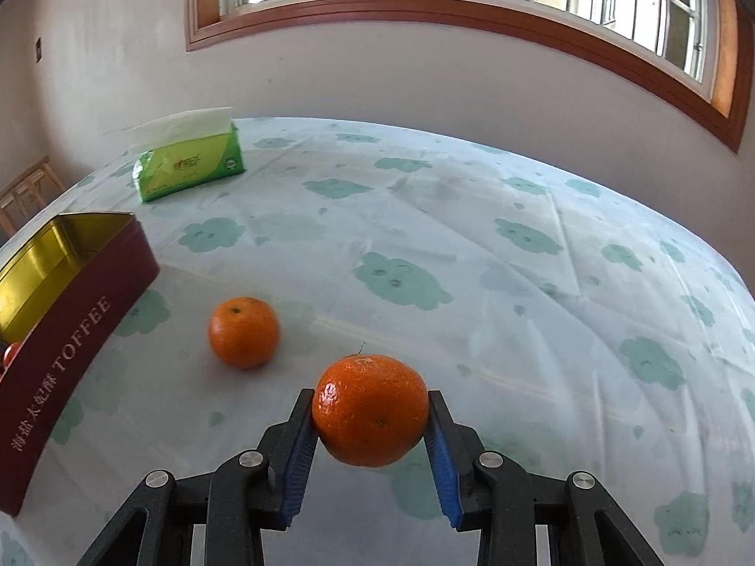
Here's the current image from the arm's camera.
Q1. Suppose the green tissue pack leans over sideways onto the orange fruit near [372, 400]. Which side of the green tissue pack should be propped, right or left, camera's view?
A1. right

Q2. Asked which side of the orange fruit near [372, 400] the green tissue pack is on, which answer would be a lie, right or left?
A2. right

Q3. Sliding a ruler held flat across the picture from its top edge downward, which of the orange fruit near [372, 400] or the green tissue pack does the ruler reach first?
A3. the green tissue pack

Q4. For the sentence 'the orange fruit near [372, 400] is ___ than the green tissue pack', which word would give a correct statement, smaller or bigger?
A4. smaller

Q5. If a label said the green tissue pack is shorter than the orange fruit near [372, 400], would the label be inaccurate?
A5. yes

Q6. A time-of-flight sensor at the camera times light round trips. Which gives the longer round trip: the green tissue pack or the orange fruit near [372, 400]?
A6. the green tissue pack

